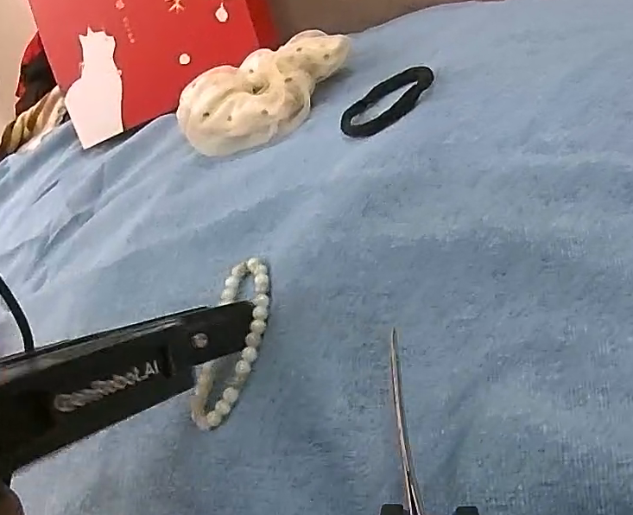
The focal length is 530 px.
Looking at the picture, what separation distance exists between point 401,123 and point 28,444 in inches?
8.51

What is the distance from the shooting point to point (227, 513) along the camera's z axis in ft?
0.52

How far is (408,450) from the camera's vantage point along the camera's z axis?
14.2 cm

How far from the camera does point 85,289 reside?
0.981 feet

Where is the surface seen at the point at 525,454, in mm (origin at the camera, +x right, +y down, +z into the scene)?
(54, 51, 124)

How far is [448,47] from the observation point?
0.32 metres

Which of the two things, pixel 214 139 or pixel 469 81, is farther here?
pixel 214 139

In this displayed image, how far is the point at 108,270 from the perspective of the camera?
0.29 m

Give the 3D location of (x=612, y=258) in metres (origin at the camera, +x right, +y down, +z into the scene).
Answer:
(0.094, -0.003, 0.152)

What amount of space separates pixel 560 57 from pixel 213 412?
24.8 cm

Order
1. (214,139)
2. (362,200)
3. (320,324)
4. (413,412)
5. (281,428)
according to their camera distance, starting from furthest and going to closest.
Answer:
(214,139)
(362,200)
(320,324)
(281,428)
(413,412)

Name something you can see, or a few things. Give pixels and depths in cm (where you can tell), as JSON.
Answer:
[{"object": "silver hair clip", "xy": [403, 427], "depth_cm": 14.8}, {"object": "bracelet", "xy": [260, 337]}]

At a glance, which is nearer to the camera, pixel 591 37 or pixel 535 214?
pixel 535 214

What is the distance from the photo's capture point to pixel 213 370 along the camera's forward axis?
0.20 metres

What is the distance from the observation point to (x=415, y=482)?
134 millimetres

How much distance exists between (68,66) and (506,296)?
1.629ft

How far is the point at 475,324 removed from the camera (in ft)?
0.53
